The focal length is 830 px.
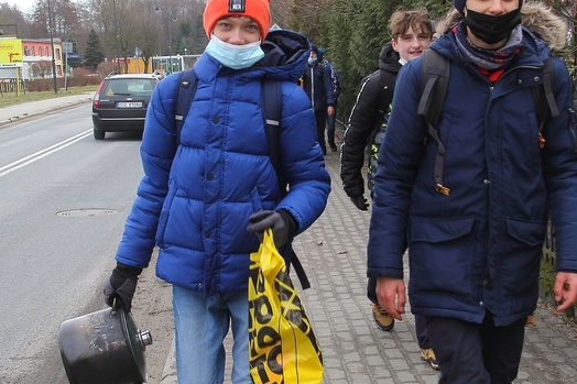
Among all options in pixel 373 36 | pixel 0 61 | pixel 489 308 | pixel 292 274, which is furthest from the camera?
pixel 0 61

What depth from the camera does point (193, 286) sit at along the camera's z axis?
2.91 m

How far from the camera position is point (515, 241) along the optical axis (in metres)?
2.67

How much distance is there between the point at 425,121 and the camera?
106 inches

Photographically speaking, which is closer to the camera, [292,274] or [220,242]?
[220,242]

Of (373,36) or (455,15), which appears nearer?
(455,15)

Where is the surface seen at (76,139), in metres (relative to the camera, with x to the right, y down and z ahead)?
(-5.72, -1.43, 22.66)

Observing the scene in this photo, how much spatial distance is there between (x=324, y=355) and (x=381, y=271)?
229 centimetres

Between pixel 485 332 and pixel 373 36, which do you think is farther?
pixel 373 36

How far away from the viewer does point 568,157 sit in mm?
2764

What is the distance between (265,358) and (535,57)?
52.3 inches

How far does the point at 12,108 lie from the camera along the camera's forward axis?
39.5 metres

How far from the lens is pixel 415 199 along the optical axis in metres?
2.74

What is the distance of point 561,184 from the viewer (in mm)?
2774

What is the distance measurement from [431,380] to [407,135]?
83.6 inches

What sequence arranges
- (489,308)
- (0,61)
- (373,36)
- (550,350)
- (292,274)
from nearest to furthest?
1. (489,308)
2. (550,350)
3. (292,274)
4. (373,36)
5. (0,61)

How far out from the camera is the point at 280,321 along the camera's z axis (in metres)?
2.74

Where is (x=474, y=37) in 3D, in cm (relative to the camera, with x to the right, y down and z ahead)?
(61, -50, 271)

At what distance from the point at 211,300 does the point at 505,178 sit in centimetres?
111

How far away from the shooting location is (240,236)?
114 inches

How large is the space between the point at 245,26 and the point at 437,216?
3.15ft

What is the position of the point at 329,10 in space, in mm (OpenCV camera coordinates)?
(872, -3831, 17573)

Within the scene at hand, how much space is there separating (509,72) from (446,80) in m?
0.21
